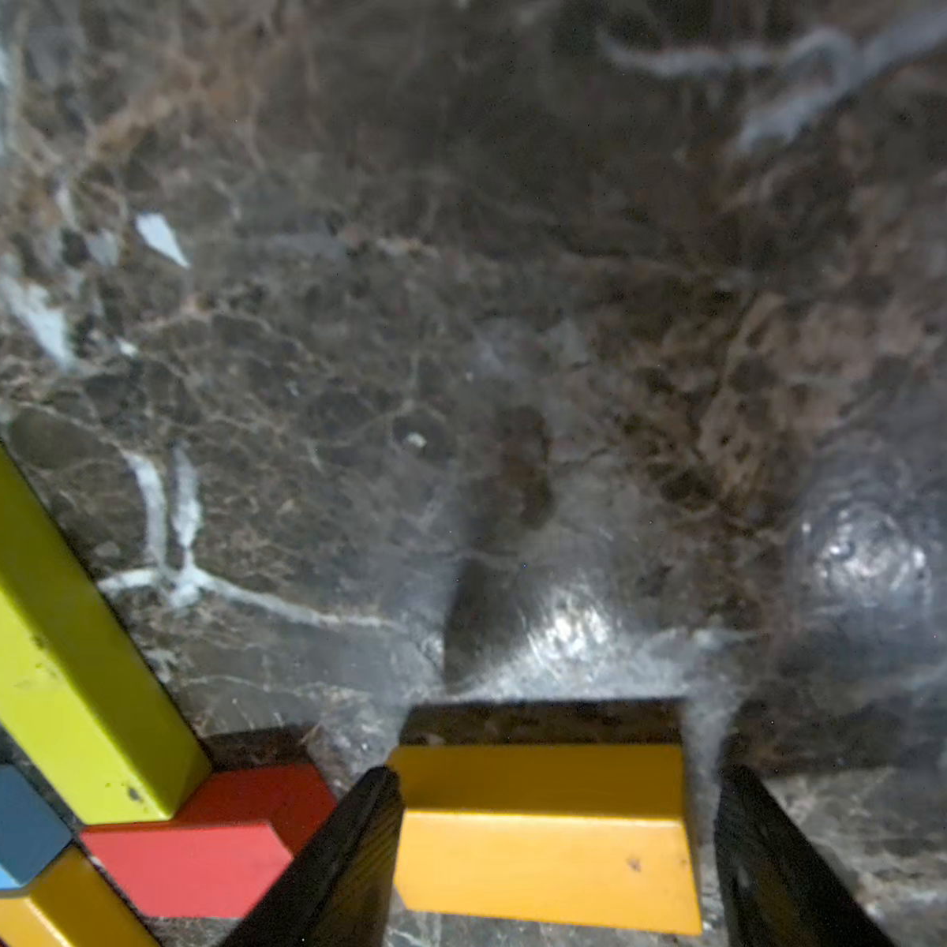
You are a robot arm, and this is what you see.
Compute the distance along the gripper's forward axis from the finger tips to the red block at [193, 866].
approximately 0.008 metres

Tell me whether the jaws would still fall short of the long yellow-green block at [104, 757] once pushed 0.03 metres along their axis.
no

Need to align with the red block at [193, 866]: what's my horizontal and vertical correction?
left by 0.082 metres, then down by 0.038 metres

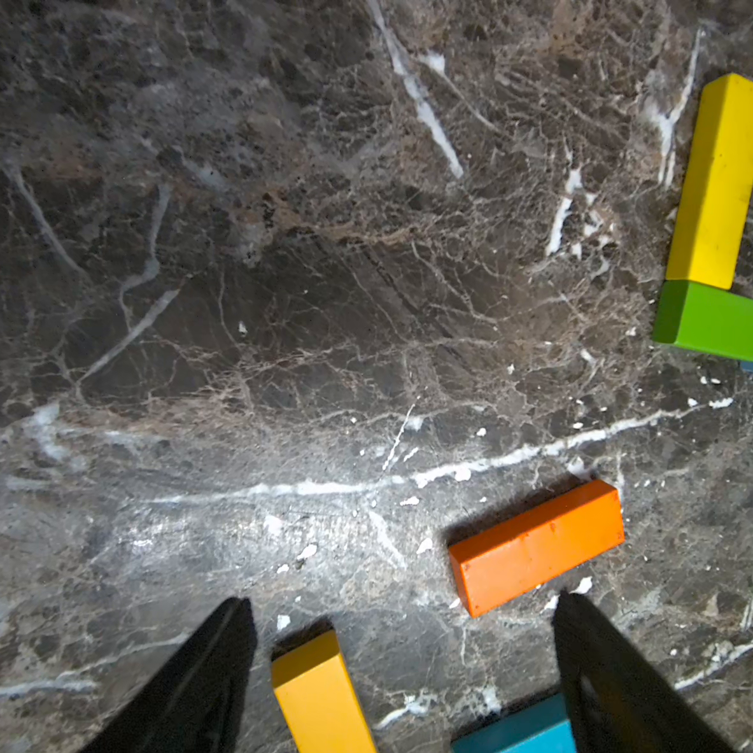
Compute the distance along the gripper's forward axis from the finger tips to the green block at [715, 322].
approximately 0.140 metres

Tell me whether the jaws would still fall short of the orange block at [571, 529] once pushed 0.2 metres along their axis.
no

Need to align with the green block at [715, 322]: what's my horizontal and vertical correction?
right by 0.159 metres, then up by 0.012 metres

